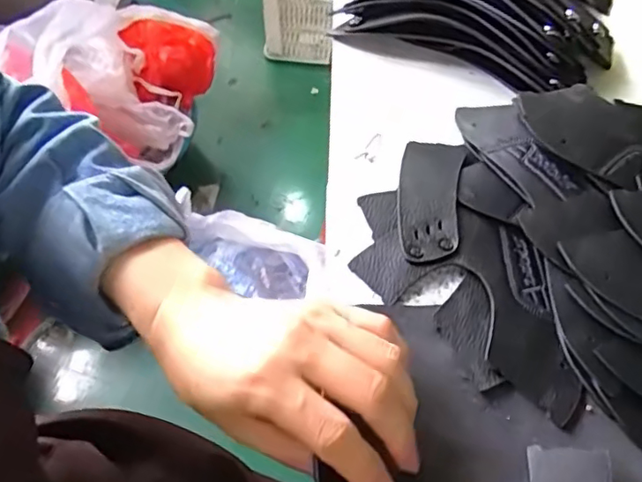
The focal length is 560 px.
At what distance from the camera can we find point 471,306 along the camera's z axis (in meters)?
0.301

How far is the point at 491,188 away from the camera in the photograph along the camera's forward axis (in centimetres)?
34.9

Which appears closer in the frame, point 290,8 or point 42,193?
point 42,193

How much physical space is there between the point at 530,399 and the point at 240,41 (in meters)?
1.866

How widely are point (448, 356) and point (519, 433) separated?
5.0 centimetres

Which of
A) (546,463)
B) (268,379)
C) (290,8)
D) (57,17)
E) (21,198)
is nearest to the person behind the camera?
(268,379)

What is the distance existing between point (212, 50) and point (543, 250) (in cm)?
118.7

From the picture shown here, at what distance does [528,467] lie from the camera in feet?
0.825

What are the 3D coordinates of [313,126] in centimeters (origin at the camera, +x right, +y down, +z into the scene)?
(-1.7, -32.5, 162.9)

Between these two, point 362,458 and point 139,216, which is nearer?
point 362,458

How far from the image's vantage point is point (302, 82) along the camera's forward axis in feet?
5.613

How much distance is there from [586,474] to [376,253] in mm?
155

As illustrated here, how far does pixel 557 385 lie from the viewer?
0.896 feet

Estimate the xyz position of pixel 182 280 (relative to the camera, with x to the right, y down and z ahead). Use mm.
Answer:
(-67, 20, 283)

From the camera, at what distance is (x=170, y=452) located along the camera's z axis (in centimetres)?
39.2

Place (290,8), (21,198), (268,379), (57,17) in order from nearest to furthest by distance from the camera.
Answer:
(268,379), (21,198), (57,17), (290,8)

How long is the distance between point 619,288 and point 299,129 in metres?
1.425

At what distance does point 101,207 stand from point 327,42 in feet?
4.756

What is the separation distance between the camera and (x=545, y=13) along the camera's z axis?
0.425m

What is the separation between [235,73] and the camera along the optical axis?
1.793 m

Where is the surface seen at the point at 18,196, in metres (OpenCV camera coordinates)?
(-0.154, -0.022, 0.305)

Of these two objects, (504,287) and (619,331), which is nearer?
(619,331)

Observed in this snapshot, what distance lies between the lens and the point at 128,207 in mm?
307
